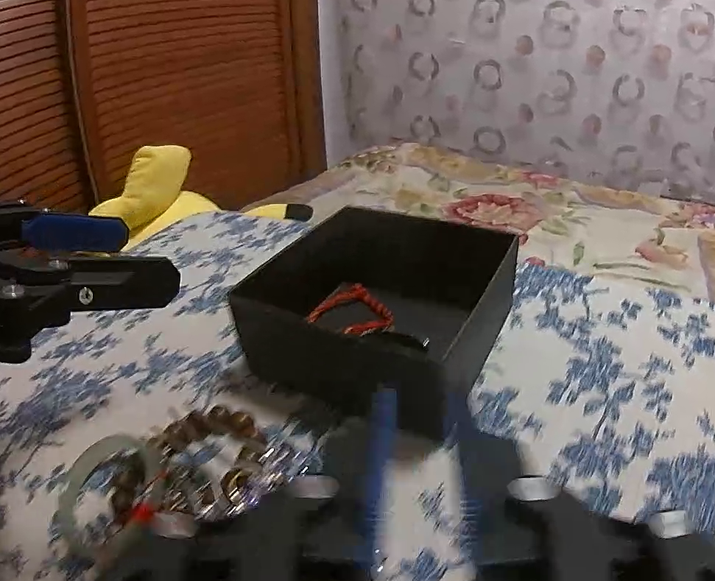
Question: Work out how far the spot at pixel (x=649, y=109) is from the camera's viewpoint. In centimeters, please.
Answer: 156.2 cm.

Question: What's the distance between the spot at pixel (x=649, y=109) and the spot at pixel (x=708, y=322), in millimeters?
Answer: 1844 mm.

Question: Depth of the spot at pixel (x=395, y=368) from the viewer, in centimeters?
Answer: 19.6 cm.

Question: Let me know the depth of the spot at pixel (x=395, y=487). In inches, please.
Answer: 7.6 in.

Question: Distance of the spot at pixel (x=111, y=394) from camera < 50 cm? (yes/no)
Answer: Yes.

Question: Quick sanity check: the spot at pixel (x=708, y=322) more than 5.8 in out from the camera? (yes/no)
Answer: Yes.

